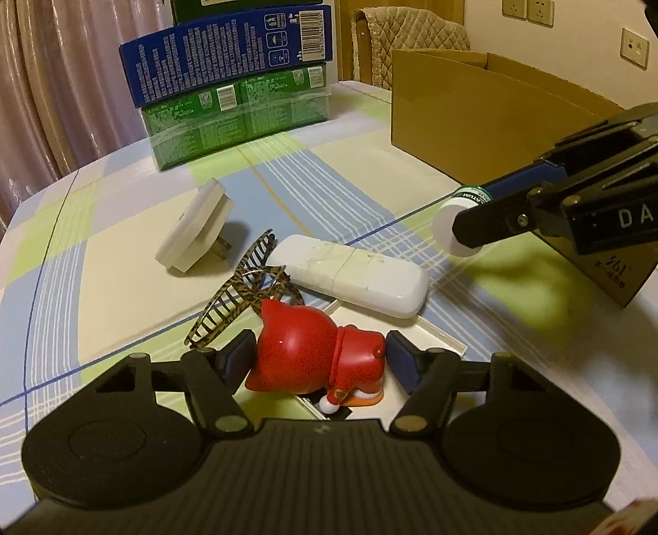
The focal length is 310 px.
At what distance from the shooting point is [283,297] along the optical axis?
0.208 metres

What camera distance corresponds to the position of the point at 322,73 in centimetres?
38.4

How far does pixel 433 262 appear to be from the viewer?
0.227 metres

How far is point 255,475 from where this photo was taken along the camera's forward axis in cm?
4.5

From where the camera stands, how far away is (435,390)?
7.4cm

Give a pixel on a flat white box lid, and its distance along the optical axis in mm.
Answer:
(432, 333), 181 mm

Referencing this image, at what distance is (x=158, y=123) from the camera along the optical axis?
1.042 ft

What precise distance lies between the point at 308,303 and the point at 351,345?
71 mm

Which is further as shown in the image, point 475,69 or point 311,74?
point 311,74

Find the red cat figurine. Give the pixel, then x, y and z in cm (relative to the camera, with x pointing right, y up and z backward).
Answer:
(316, 353), at (-0.2, -4.1, -13.3)

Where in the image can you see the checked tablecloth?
[123, 288]

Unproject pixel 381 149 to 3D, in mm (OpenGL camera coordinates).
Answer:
(75, 142, -366)

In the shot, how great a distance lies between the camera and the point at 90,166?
424 millimetres

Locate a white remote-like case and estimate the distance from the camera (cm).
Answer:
(350,280), 18.8 cm

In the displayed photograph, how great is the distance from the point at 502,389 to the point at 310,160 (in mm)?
327

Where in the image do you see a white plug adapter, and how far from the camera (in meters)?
(195, 226), 0.194 meters

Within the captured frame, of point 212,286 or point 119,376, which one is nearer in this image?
point 119,376

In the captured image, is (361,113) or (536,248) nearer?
(536,248)

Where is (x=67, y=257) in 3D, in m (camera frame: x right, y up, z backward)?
(-0.285, 0.005, -0.255)

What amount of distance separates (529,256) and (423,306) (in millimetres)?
119

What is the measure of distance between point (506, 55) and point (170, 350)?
3.446ft

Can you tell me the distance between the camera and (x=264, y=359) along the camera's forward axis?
13.3 cm
